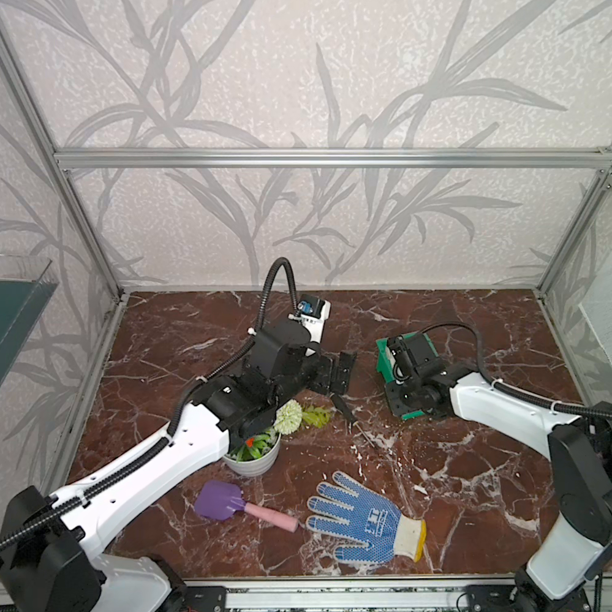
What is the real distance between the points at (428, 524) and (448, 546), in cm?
4.9
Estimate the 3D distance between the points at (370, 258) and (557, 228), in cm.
47.3
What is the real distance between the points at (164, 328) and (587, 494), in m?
0.970
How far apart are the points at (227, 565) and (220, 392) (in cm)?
42.7
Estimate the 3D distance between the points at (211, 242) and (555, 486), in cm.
93.4
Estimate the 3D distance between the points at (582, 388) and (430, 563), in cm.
60.2
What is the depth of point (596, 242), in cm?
106.8
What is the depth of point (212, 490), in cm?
88.5
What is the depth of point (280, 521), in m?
0.832
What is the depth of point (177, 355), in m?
1.097
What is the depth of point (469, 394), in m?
0.635
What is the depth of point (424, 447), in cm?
94.7
